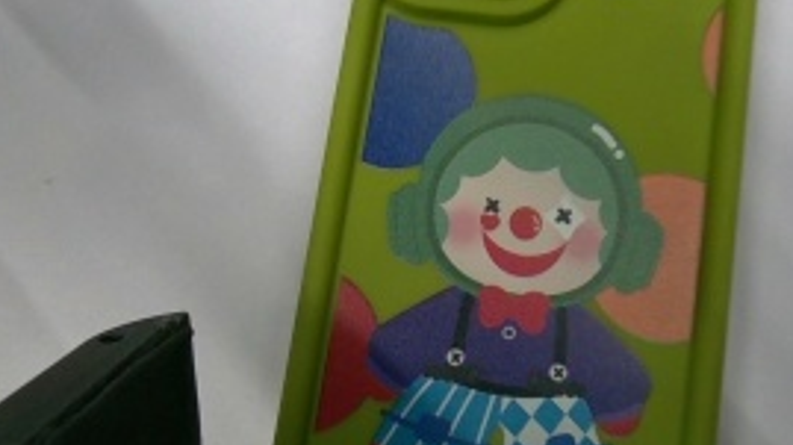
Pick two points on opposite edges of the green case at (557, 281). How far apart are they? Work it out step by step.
Real size ≈ 7.4 cm
Opposite edges: (308, 257), (727, 298)
Size in the image = √((727 − 308)² + (298 − 257)²) = 421 px
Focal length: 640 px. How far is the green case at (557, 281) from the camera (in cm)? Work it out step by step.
Distance = focal length × real size ÷ size in the image = 640 × 7.4 ÷ 421 = 11.2 cm
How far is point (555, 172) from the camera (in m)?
0.116
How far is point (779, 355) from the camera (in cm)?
12.0
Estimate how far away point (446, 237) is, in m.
0.115
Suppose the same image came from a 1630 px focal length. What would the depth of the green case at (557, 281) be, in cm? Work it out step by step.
Distance = focal length × real size ÷ size in the image = 1630 × 7.4 ÷ 421 = 28.7 cm
